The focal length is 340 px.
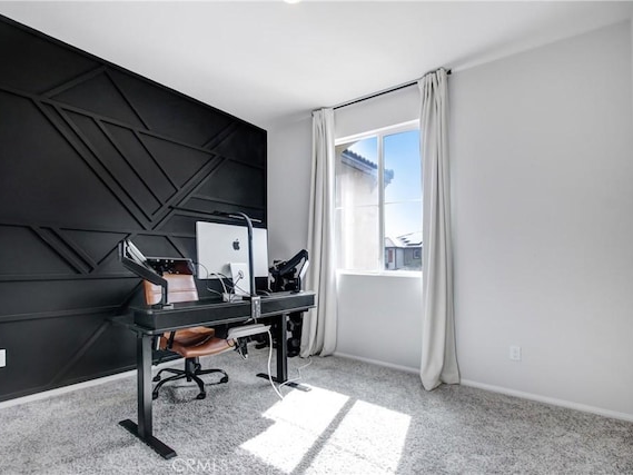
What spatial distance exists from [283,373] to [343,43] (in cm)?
267

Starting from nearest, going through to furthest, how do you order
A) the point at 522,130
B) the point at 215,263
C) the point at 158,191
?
the point at 215,263, the point at 522,130, the point at 158,191

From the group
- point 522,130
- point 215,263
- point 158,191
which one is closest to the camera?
point 215,263

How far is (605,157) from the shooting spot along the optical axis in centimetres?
238

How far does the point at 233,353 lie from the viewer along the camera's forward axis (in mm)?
3711

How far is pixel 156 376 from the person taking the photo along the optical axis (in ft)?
9.03

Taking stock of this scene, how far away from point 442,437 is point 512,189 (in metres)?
1.87

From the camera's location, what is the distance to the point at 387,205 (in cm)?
351

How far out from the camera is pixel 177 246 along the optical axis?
3.43 m

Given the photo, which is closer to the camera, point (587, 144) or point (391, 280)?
point (587, 144)

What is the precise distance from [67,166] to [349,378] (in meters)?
2.90

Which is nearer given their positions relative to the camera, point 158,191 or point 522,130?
point 522,130

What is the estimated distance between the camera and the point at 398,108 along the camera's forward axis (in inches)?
132

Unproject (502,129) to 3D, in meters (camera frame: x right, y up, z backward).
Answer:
(1.48, 0.86, -2.78)

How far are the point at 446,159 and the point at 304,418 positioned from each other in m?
2.33

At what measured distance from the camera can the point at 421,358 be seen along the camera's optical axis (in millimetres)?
3112

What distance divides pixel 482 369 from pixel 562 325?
0.69m

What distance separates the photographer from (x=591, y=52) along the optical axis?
2.45 metres

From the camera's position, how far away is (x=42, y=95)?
2.52 metres

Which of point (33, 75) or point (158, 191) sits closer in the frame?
point (33, 75)

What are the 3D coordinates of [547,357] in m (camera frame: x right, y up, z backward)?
(1.68, -0.87, -2.54)

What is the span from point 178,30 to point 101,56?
0.85m

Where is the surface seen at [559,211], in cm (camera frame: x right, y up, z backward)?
(176, 19, -253)
